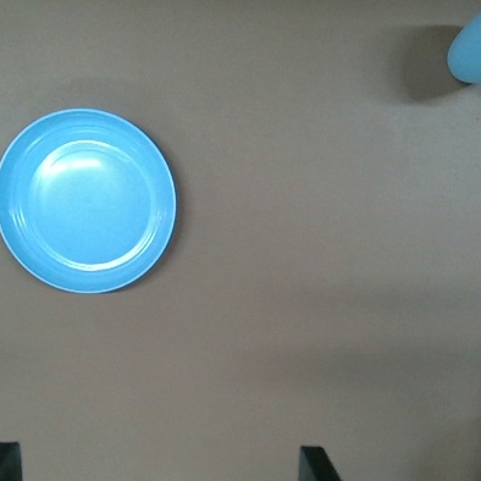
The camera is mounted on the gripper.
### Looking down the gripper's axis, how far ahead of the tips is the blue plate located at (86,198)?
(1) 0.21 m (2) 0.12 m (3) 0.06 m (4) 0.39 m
(4)

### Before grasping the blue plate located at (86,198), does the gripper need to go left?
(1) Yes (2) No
(1)

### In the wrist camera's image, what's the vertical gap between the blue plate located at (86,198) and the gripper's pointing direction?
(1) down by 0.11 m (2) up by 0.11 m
(2)

